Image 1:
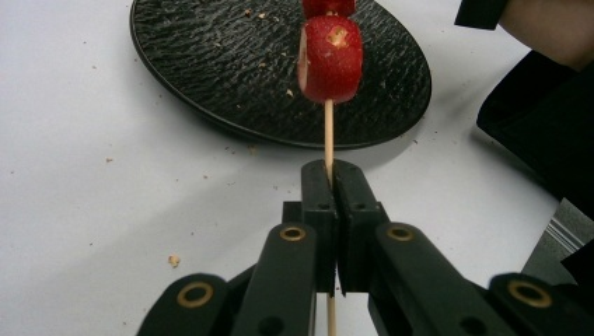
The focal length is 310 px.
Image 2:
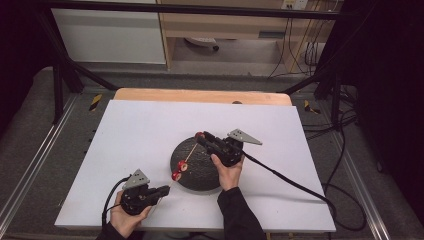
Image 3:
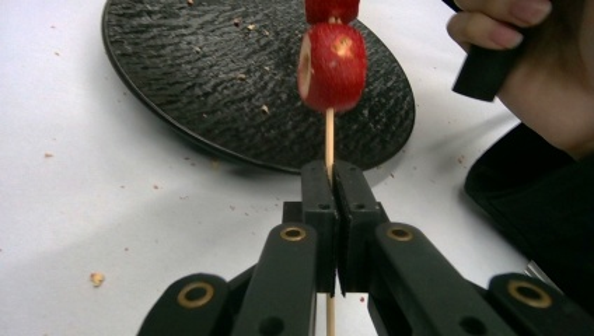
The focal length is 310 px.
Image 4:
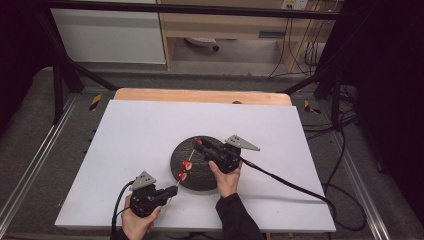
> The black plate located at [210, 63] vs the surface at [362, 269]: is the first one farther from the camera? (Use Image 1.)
Yes.
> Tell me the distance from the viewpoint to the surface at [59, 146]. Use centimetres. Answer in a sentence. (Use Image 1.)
The surface at [59, 146] sits 14.7 cm from the camera.
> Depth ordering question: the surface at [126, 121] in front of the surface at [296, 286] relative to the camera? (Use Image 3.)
No.
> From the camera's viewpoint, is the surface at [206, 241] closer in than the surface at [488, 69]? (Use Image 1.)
Yes.
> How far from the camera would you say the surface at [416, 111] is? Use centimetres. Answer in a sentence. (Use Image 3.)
In camera coordinates, the surface at [416, 111] has a depth of 26.3 cm.
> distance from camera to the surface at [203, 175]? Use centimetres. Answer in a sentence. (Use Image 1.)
The surface at [203, 175] has a depth from the camera of 15.7 cm.
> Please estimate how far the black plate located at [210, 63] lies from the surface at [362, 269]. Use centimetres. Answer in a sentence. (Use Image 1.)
The distance of the black plate located at [210, 63] from the surface at [362, 269] is about 15.8 cm.
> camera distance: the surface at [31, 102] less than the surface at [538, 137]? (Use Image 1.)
Yes.
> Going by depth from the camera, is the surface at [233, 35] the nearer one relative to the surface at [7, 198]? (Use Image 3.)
No.
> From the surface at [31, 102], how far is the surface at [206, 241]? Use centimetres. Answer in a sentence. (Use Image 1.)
Going straight from the surface at [31, 102] to the surface at [206, 241] covers 11.8 cm.
